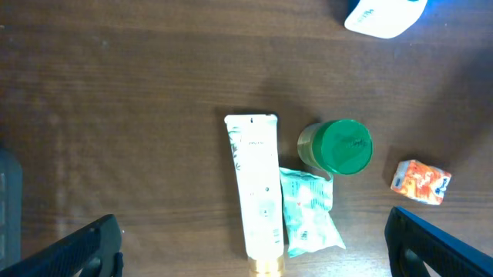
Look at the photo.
[request] Measuring each object's horizontal distance from the right edge of the image, which is farther, the green-lidded jar or the gold cap at (x=260, y=265)?
[reply] the gold cap
[request] If the gripper moved a little to the right in this view, would it get closer to the green-lidded jar?
[reply] yes
[request] Seen from the camera, does reaching the orange-red packet at (x=420, y=181) from its right put the hand between the white tube and the orange-red packet at (x=420, y=181)?
[reply] no
[request] Which side edge of the image does the gold cap at (x=260, y=265) manage to be nearer to than the orange-red packet at (x=420, y=181), right or left?
[reply] left
[request] Scanning the photo from top to bottom, do you reach the orange-red packet at (x=420, y=181) before the gold cap at (x=260, y=265)?
[reply] yes
